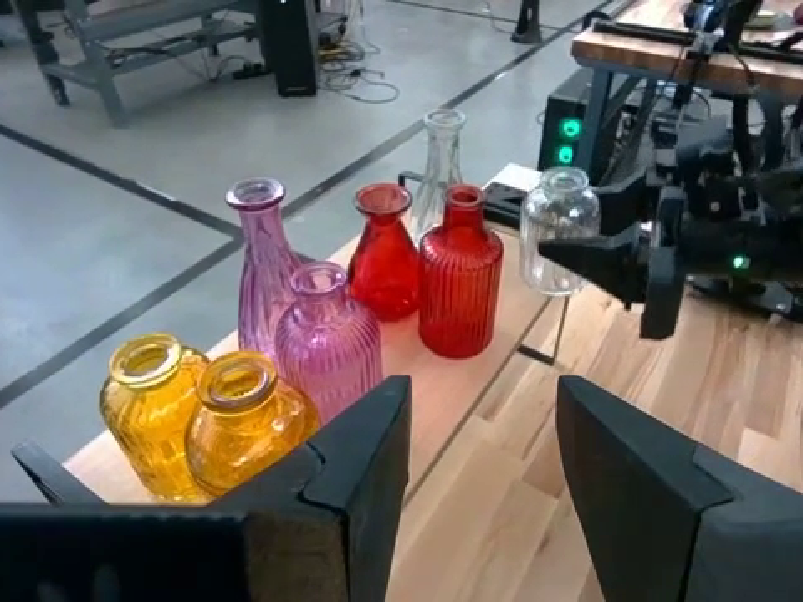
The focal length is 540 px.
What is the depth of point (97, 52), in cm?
289.2
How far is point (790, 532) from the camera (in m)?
0.047
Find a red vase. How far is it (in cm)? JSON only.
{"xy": [462, 249], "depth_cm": 36.6}
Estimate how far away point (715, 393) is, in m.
0.583
